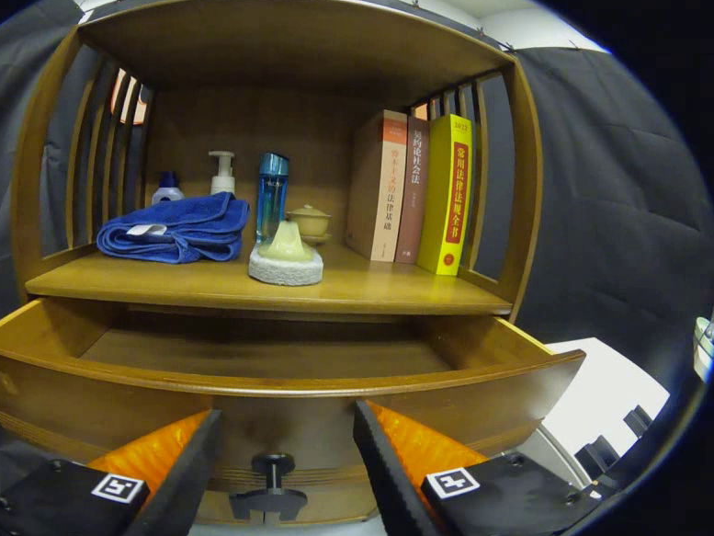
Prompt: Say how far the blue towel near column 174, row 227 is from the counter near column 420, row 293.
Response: ~308mm

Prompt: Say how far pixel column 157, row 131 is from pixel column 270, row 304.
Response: ~531mm

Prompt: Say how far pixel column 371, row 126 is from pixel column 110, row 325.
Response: ~582mm

